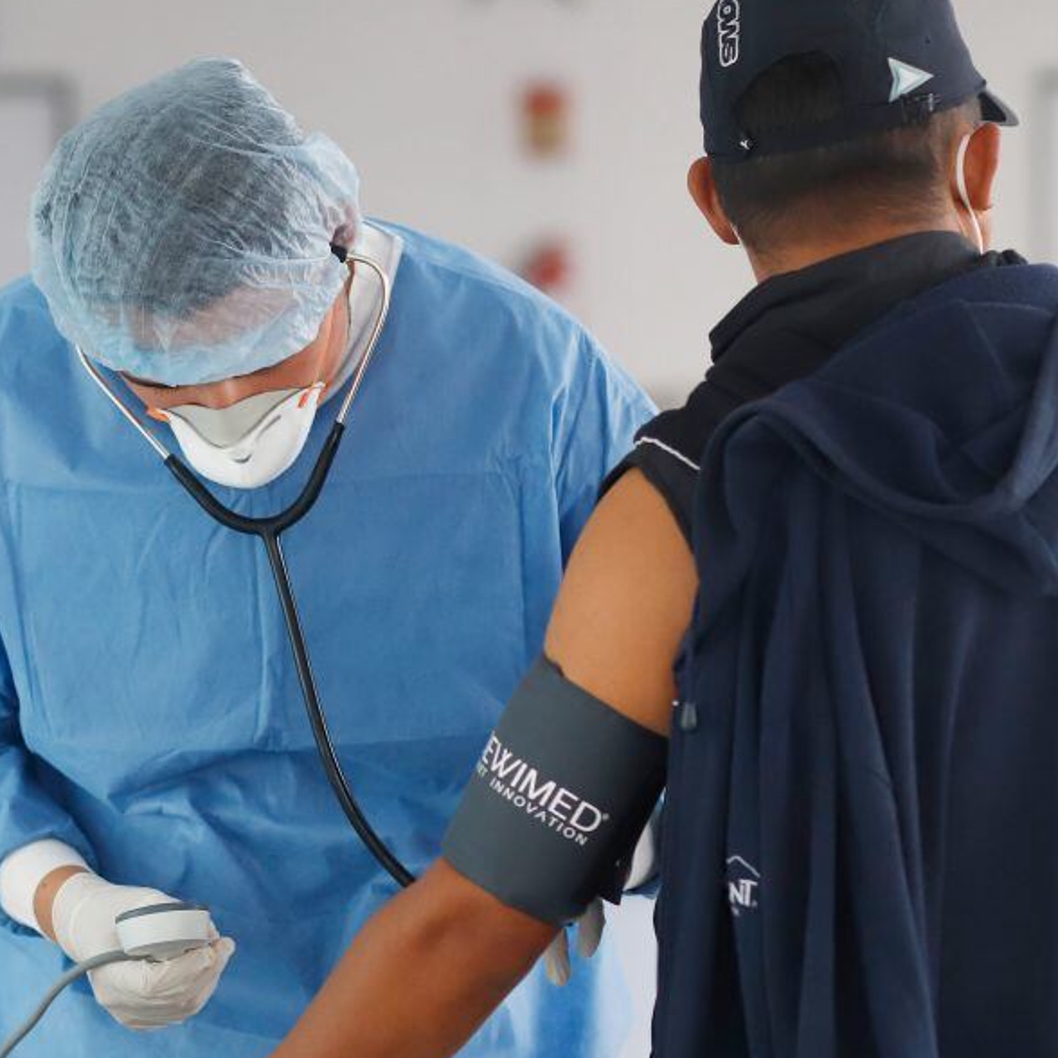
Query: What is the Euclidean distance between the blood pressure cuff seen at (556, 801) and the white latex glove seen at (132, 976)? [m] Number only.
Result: 0.47
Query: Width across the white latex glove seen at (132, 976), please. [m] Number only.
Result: 0.10
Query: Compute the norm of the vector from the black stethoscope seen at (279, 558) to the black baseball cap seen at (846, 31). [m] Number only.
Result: 0.72
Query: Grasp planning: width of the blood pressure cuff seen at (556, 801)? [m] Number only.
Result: 0.16
